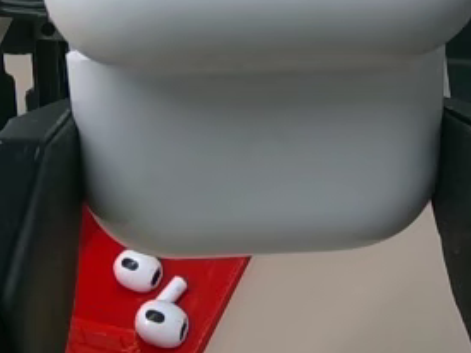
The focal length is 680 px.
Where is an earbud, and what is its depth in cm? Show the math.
Location: (160, 321)
Edge pixels: (161, 292), (161, 347)
Span in the image = 347 - 292 = 55 px
Physical span ~ 1.9 cm
Depth = focal length * physical span / span in the image = 680 * 1.9 / 55 = 23.5 cm
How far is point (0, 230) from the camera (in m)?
0.067
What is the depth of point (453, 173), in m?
0.090
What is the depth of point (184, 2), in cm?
7.2
